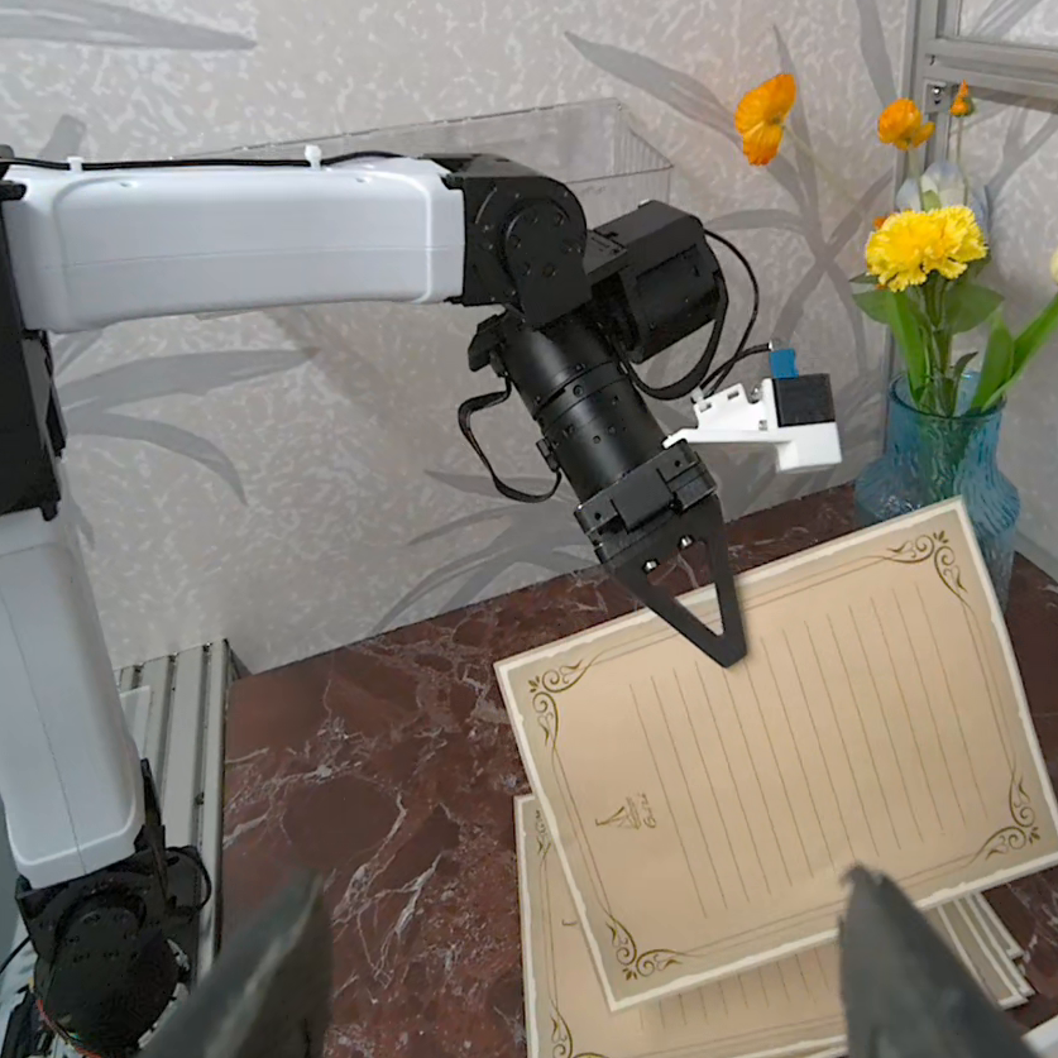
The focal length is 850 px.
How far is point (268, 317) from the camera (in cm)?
69.2
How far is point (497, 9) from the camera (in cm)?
65.3
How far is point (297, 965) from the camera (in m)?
0.083
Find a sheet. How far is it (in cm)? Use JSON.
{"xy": [771, 1016], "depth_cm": 47.4}
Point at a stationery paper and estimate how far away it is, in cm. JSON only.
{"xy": [721, 789], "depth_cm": 43.9}
